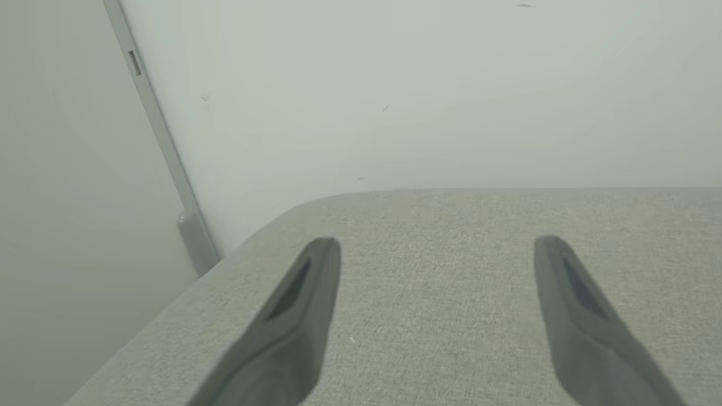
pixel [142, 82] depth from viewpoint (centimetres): 89.0
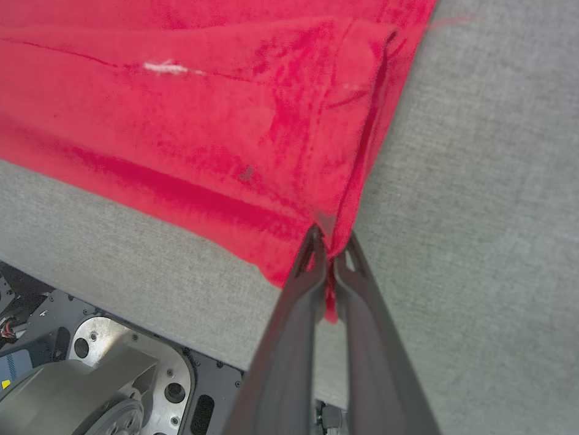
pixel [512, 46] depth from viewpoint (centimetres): 10.0
